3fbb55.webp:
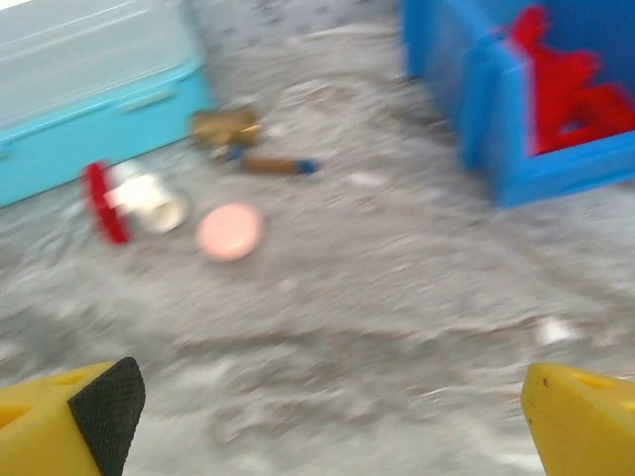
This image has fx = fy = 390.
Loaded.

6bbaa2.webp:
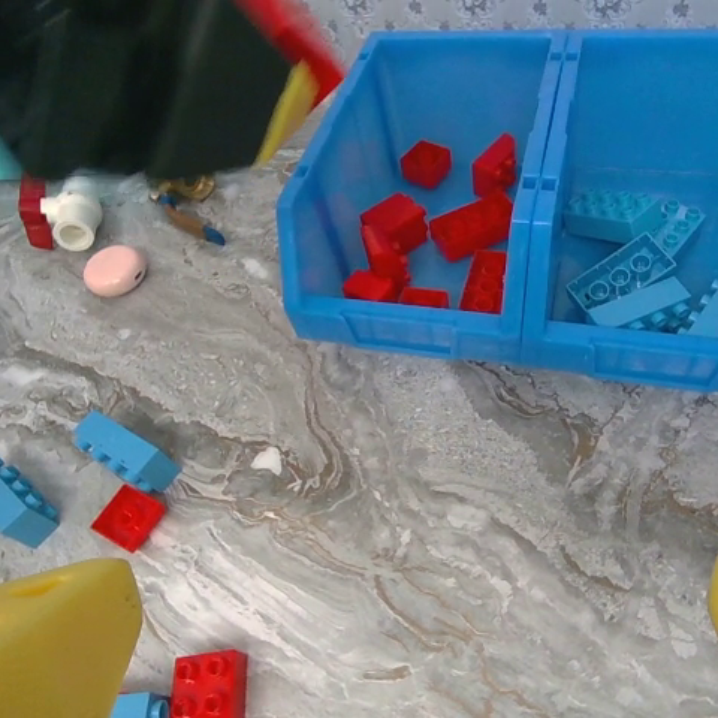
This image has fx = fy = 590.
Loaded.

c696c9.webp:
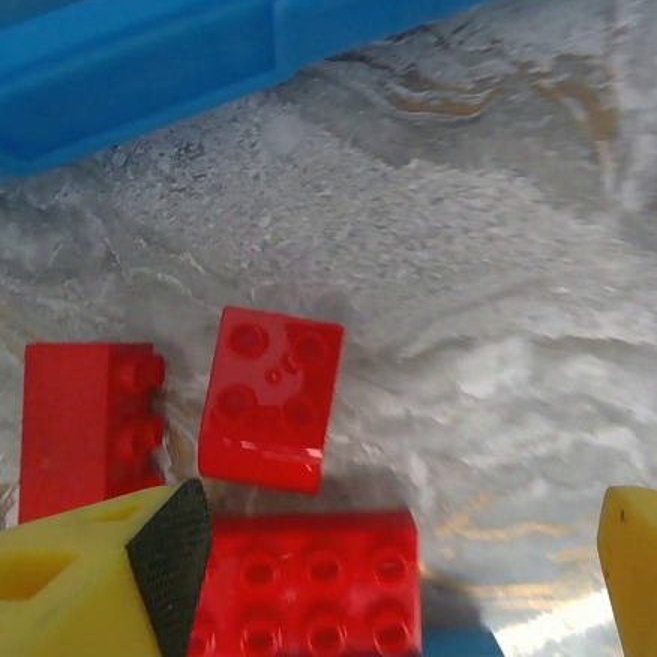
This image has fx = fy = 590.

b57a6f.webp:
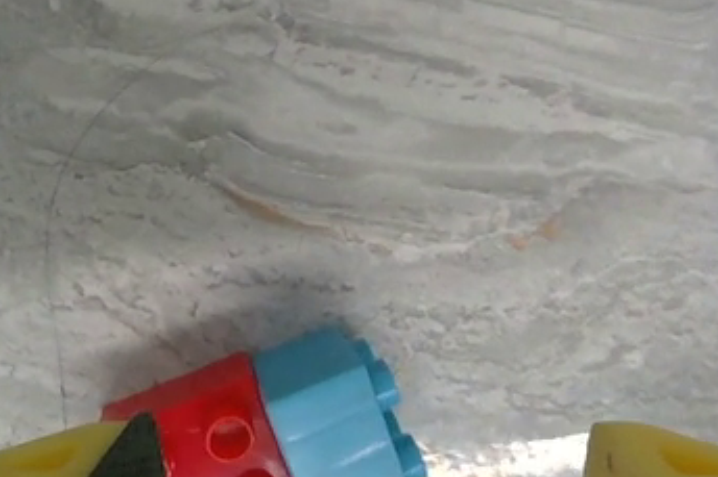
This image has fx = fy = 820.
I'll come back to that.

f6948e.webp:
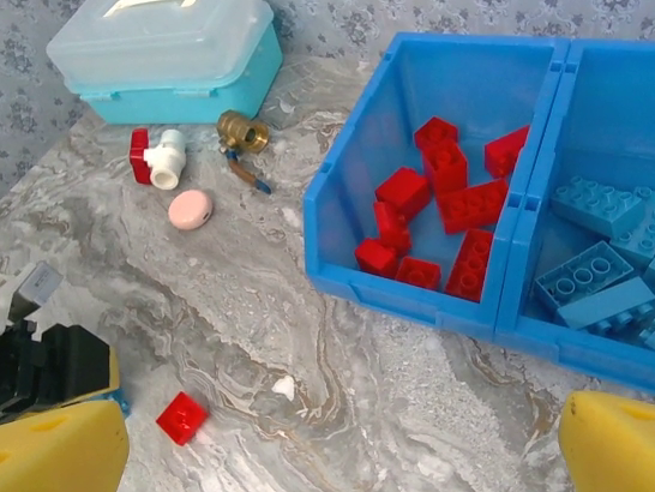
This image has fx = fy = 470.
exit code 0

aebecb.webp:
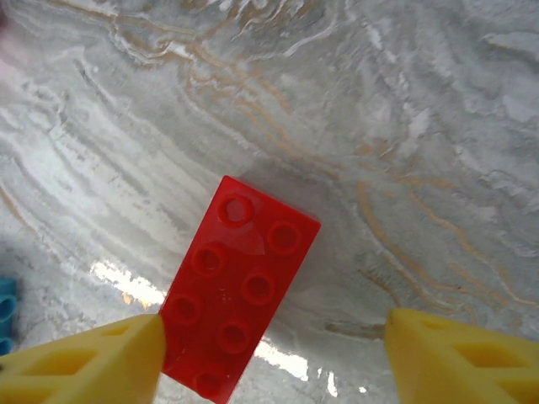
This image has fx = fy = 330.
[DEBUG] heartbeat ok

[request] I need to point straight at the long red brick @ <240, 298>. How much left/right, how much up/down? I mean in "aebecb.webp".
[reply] 0.010 meters left, 0.008 meters up
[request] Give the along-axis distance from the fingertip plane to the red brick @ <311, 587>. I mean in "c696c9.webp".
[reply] About 0.032 meters
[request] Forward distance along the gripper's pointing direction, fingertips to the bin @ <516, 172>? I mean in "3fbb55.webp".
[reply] About 0.169 meters
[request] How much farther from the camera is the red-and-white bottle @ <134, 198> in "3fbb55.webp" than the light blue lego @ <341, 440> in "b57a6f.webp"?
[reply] 0.164 meters
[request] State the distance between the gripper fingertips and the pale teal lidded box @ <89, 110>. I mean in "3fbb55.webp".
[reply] About 0.341 meters
